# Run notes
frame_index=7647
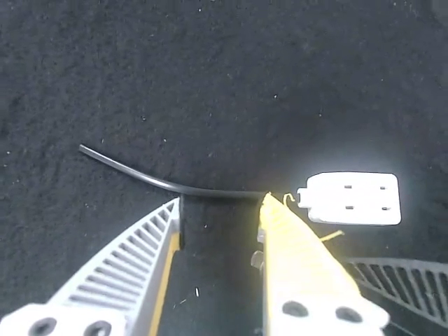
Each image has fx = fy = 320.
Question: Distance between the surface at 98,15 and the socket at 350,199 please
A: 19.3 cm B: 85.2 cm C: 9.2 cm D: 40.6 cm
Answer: A

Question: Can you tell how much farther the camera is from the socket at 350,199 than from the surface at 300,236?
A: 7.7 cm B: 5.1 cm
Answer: A

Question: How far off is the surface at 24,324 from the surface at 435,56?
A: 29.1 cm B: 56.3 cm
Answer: A

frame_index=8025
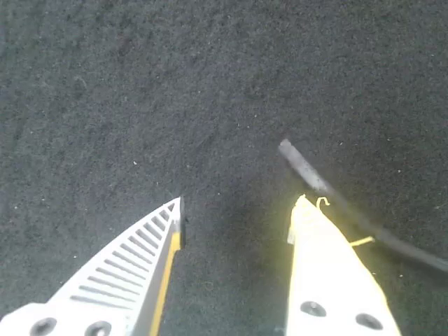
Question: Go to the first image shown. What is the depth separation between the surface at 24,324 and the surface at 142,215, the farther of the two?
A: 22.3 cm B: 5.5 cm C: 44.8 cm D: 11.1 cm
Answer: D

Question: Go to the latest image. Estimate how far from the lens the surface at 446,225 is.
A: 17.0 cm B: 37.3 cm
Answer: A

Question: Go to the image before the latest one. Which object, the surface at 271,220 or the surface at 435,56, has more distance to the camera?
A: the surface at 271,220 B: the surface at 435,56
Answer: B

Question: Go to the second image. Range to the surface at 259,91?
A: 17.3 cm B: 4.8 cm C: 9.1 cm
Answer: A

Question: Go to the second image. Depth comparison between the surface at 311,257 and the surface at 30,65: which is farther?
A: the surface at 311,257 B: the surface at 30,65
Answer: B

